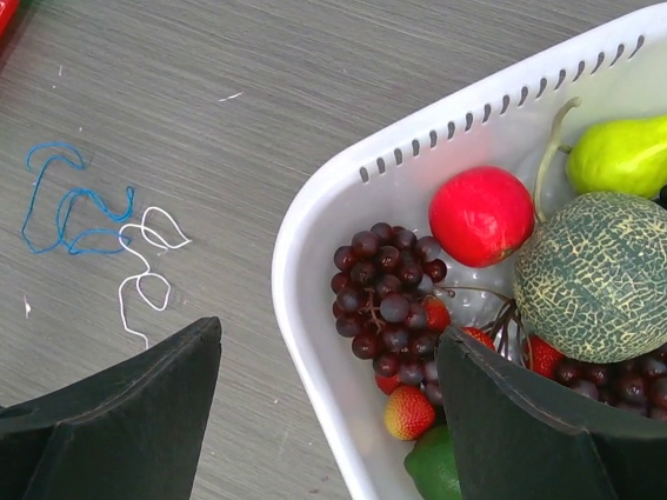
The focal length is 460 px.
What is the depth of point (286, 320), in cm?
27.9
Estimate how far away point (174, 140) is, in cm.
44.9
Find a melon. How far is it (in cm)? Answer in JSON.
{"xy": [611, 277], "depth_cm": 27.9}
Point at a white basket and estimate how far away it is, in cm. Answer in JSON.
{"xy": [642, 65], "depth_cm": 28.3}
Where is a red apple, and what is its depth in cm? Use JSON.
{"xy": [482, 207], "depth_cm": 33.8}
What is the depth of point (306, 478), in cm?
41.6
